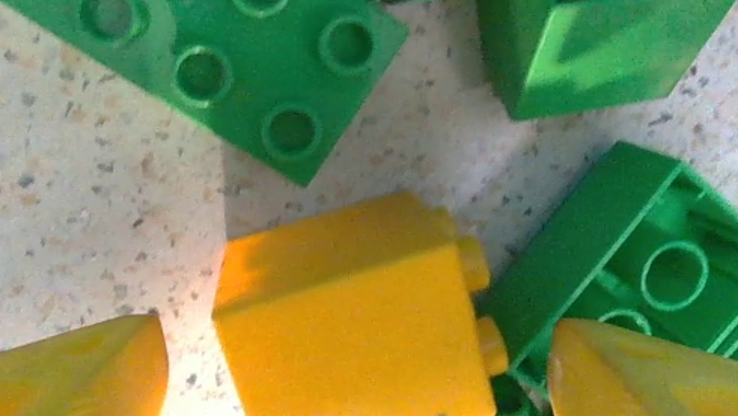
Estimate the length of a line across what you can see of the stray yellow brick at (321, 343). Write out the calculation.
Actual size ~ 3.8 cm
Edge pixels: (231, 371), (472, 298)
Size in the image = sqrt((472 - 231)**2 + (371 - 298)**2) = 252 px
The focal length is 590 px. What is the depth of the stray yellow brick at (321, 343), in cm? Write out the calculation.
Distance = focal length * actual size / size in the image = 590 * 3.8 / 252 = 8.9 cm
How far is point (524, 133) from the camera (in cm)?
12.0
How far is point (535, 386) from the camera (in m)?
0.104
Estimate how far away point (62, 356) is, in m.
0.075
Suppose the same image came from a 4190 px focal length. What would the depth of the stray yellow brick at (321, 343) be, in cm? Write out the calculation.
Distance = focal length * actual size / size in the image = 4190 * 3.8 / 252 = 63.2 cm
